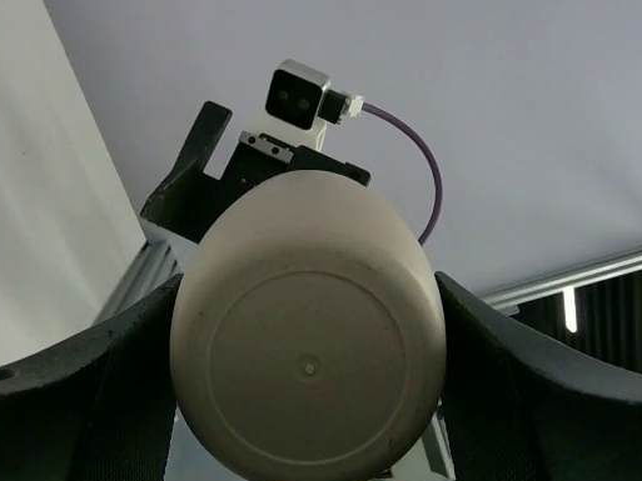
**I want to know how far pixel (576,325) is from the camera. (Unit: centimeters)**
Looks like 319.0 cm.

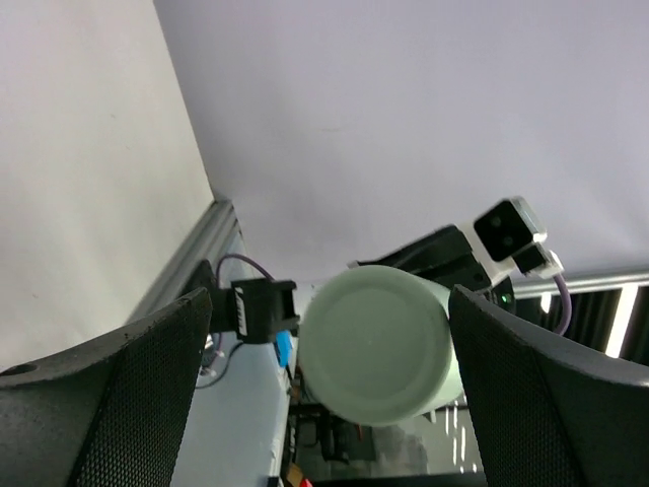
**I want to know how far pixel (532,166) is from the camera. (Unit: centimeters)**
Looks like 75.6 cm.

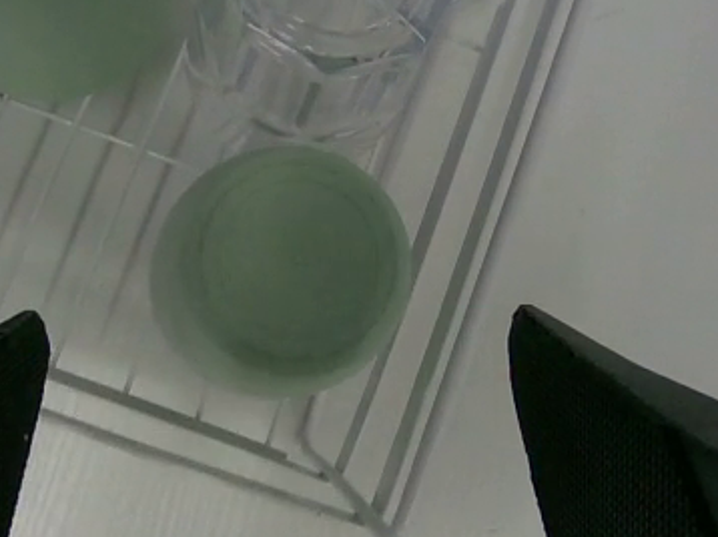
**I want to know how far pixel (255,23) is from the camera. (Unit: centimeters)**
Looks like 20.3 cm.

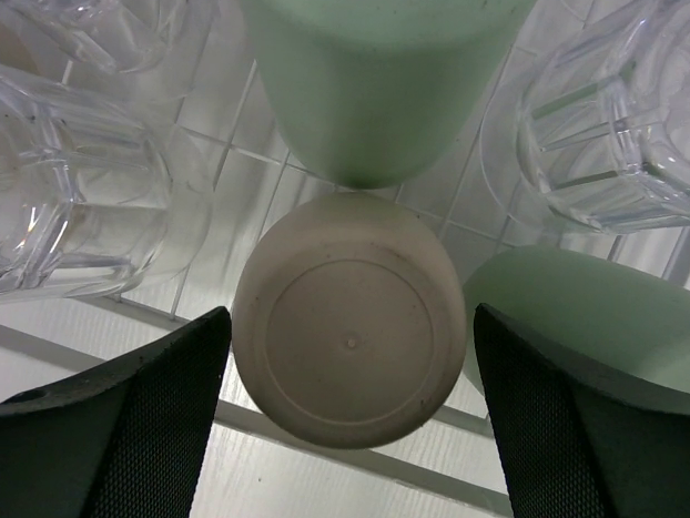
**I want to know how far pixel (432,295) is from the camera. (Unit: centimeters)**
Looks like 10.0 cm.

